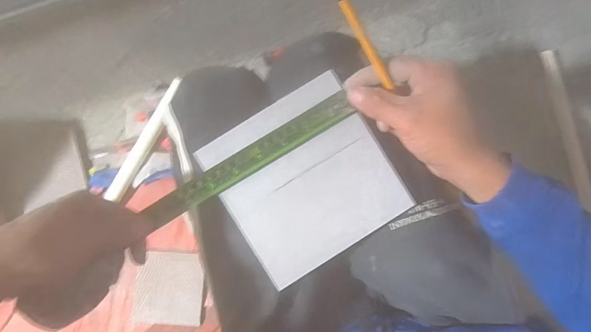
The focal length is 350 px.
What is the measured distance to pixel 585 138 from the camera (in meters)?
0.73

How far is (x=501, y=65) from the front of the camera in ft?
2.48

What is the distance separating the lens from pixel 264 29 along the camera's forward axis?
653 mm

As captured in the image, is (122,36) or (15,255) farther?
(122,36)

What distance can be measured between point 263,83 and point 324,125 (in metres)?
0.08

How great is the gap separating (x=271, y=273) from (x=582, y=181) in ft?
2.44

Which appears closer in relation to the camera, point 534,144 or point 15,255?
point 15,255

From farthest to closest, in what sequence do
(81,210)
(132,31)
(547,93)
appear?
(547,93) → (132,31) → (81,210)

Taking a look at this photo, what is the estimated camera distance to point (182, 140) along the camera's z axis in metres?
0.36

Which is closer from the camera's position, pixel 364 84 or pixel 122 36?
pixel 364 84

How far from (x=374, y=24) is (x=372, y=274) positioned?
1.987 ft

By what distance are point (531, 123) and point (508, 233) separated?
2.007 ft

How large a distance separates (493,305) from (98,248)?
14.15 inches

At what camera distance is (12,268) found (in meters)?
0.23

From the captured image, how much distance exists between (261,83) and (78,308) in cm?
25.1

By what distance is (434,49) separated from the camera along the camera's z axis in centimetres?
77.4

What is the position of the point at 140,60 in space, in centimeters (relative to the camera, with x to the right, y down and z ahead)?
(-29.5, -20.2, 66.0)

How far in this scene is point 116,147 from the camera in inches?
31.97

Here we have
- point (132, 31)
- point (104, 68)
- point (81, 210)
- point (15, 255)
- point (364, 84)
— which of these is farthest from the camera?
point (104, 68)

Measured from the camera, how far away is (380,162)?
12.69 inches

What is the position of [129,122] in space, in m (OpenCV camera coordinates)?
(-0.391, -0.102, 0.816)

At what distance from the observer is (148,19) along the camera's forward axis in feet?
1.84

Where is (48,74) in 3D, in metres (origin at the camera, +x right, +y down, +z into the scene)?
(-0.459, -0.169, 0.643)
